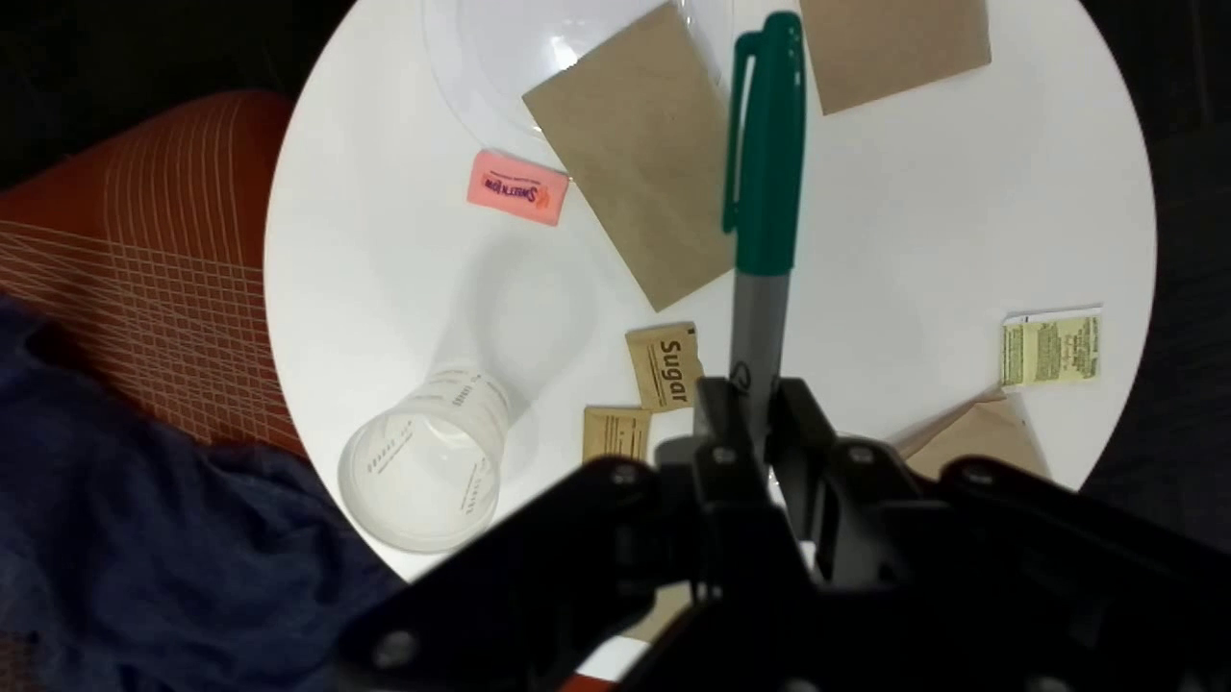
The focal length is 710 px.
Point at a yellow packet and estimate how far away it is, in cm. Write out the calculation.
Location: (1051, 349)
Edges: (1000, 355), (1099, 343)
Span in pixels = sqrt((1099 - 1000)^2 + (355 - 343)^2) = 100 px
Real span: about 6.5 cm
Distance from the camera = focal length * real span / span in pixels = 710 * 6.5 / 100 = 46.1 cm
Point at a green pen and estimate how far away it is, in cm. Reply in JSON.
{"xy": [773, 143], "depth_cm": 13.9}
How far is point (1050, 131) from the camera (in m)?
0.437
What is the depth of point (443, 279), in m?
0.472
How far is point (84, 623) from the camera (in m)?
0.771
